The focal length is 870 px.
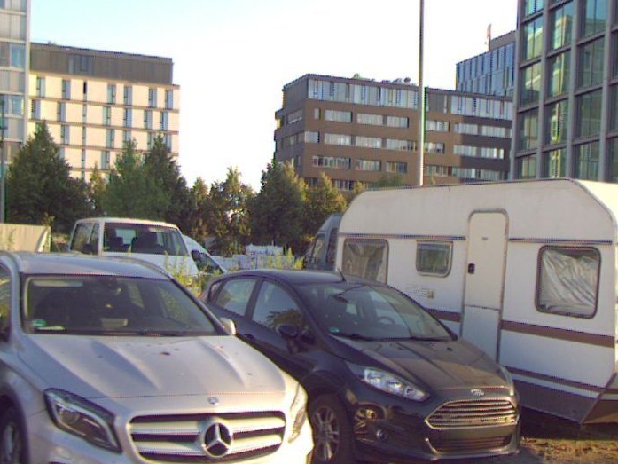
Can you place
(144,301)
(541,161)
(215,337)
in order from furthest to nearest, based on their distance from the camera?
(541,161), (144,301), (215,337)

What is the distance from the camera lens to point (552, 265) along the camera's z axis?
7765 millimetres

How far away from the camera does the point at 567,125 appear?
2589 inches

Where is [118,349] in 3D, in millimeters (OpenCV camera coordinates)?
(-1097, 652, 4929)

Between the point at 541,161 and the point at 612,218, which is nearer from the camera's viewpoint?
the point at 612,218

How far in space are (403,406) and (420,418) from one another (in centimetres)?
18

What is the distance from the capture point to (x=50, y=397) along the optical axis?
14.9 ft

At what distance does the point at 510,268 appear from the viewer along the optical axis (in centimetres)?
822

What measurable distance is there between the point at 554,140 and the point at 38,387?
217 ft

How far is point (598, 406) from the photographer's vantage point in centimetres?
748

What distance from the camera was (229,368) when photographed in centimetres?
505

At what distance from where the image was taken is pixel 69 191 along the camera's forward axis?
6904cm

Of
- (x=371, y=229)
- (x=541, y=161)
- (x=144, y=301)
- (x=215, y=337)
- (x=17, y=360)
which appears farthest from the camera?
(x=541, y=161)

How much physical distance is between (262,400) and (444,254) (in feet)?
14.7

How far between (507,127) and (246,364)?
7068 cm

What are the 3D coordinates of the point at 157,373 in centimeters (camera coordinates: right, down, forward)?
(-83, 74, 471)

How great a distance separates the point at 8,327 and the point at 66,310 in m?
2.26

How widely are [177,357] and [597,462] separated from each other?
14.1 feet

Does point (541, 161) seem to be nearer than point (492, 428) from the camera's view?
No

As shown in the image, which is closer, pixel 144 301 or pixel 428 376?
pixel 428 376

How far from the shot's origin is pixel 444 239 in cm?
905

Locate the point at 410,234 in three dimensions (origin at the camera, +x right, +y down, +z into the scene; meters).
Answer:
(1.09, 0.04, 9.55)

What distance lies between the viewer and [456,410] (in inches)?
255
